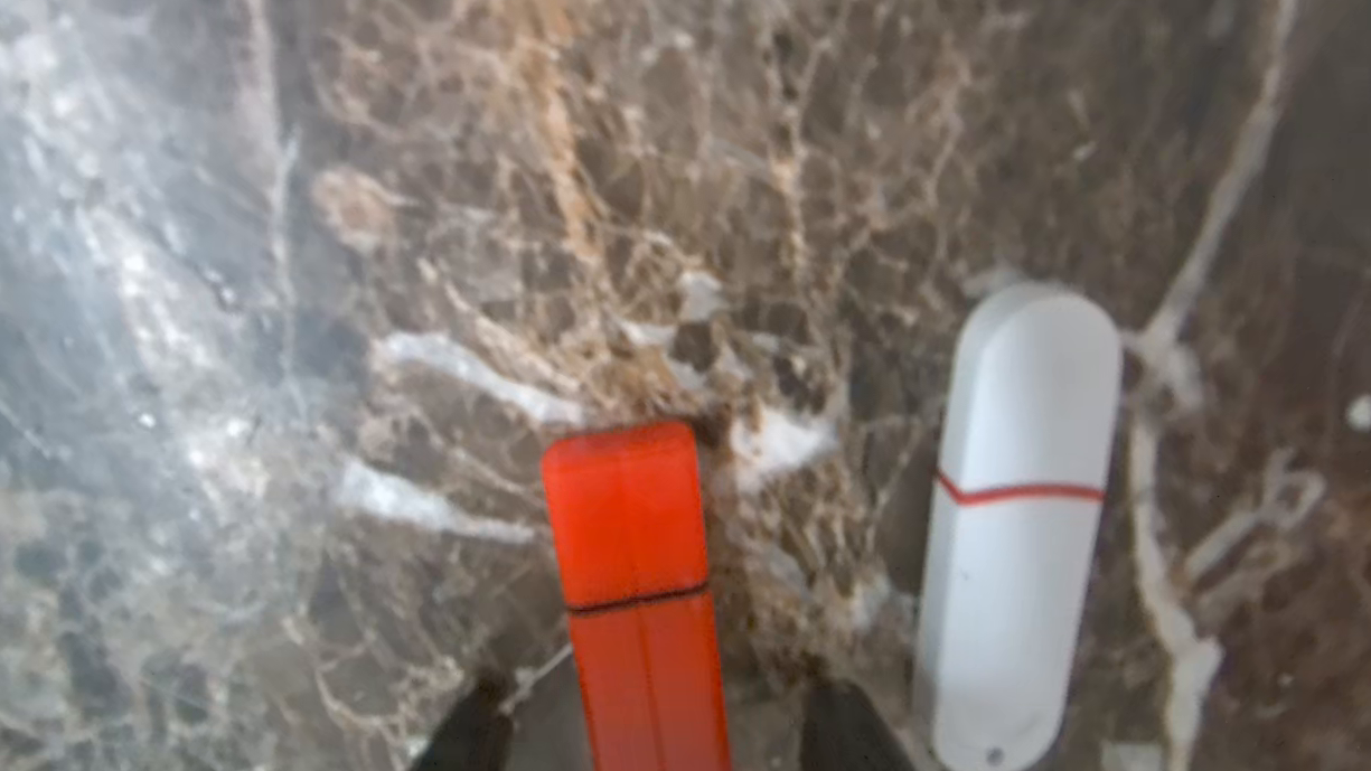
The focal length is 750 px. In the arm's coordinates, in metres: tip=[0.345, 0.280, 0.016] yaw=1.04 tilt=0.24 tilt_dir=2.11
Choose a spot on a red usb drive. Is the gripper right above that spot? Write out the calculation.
Red usb drive: at (625, 496)
Where the gripper would land: (661, 728)
Gap right in the picture ≈ -0.004 m
Gap up in the picture ≈ 0.033 m
Picture right, in the arm's axes = (cos(yaw), sin(yaw)) = (cos(1.04), sin(1.04)) = (0.506, 0.862)
Picture up, in the arm's axes = (-sin(yaw), cos(yaw)) = (-0.862, 0.506)
Move = gap right × picture right + gap up × picture up = -0.004 × (0.506, 0.862) + 0.033 × (-0.862, 0.506) = (-0.030, 0.013) m
Goal = tip + move = (0.345, 0.280) + (-0.030, 0.013) = (0.315, 0.293) m
Distance to move = √((-0.030)² + 0.013²) = 0.033 m
Lined up (within 0.02 m)? 0.033 ≥ 0.02, so no
